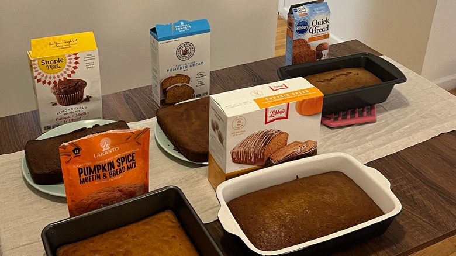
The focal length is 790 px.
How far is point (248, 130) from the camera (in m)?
1.216
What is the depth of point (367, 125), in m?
1.454
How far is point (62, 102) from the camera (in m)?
1.385
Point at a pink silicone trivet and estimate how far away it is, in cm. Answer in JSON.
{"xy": [350, 117], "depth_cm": 146.2}
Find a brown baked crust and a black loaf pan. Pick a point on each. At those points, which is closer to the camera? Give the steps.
Brown baked crust: at (302, 210), depth ≈ 118.1 cm
Black loaf pan: at (352, 93), depth ≈ 142.9 cm
Depths: 118.1 < 142.9
Answer: brown baked crust
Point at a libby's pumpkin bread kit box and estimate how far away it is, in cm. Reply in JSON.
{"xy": [262, 127], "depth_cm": 122.4}
